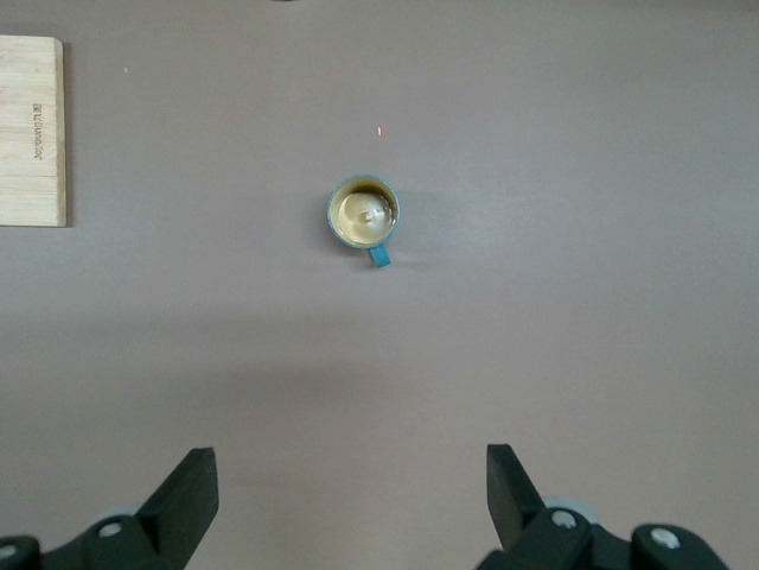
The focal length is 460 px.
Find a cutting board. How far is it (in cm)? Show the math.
Position in the image: (32, 131)
Opposite edges: (33, 37), (33, 225)
Size in pixels = 225 − 37 = 188 px
Physical size ≈ 23.5 cm
Distance from the camera = focal length × physical size / size in pixels = 460 × 23.5 / 188 = 57.5 cm
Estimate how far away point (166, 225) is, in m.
0.61
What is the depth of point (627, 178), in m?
0.60
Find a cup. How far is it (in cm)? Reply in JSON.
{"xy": [364, 208], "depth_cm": 60.5}
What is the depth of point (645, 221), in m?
0.61
